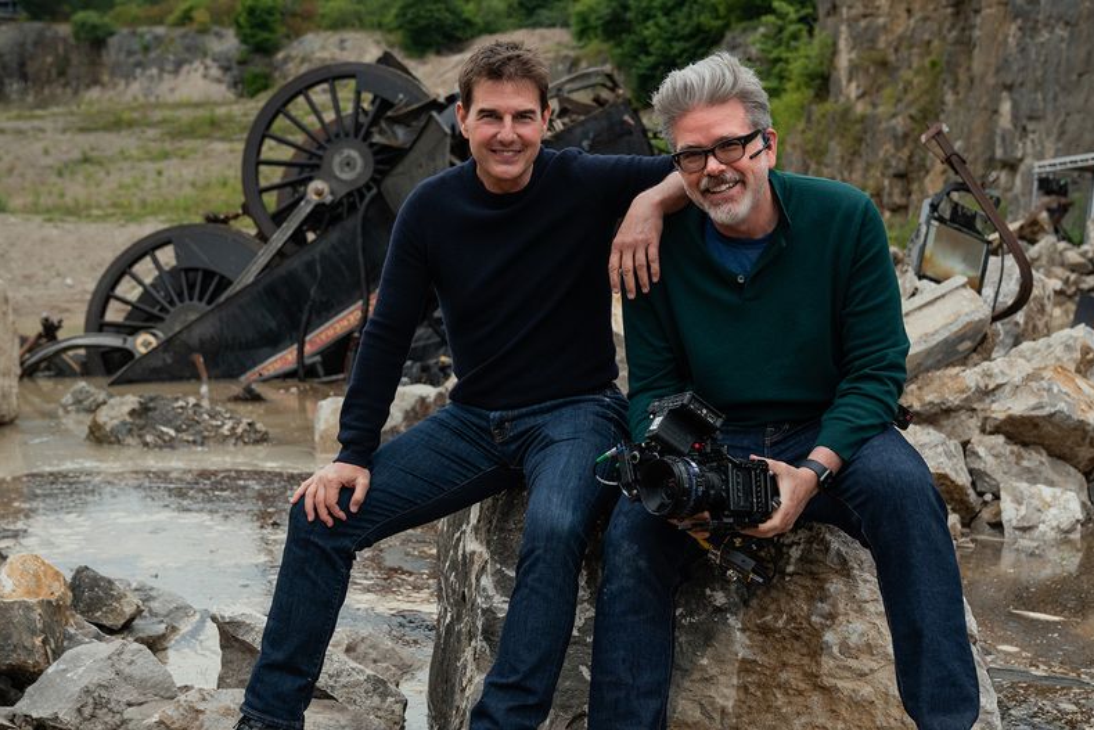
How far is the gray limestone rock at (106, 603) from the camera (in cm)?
469.1
